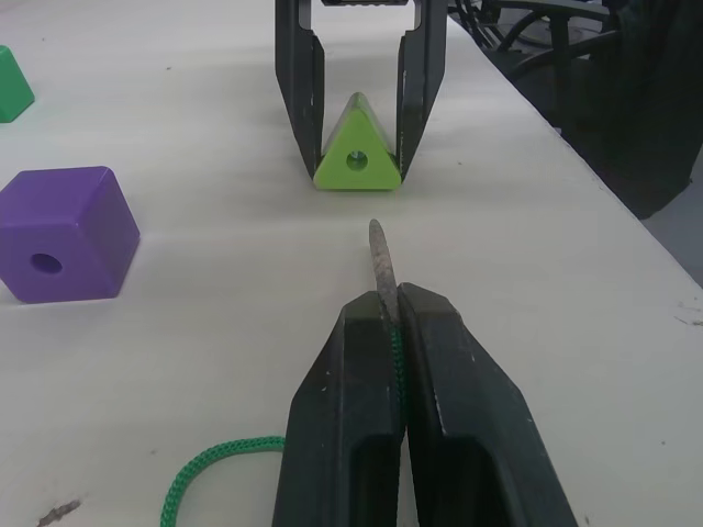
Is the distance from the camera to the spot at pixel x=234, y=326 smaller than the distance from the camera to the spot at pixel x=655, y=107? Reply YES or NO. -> YES.
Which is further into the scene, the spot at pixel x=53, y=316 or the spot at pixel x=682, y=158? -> spot at pixel x=682, y=158
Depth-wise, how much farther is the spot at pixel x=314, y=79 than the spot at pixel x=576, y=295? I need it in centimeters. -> 3.1
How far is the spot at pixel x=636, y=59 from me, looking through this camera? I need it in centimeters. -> 79.4
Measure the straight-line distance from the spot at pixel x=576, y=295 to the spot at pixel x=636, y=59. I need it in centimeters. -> 90.0
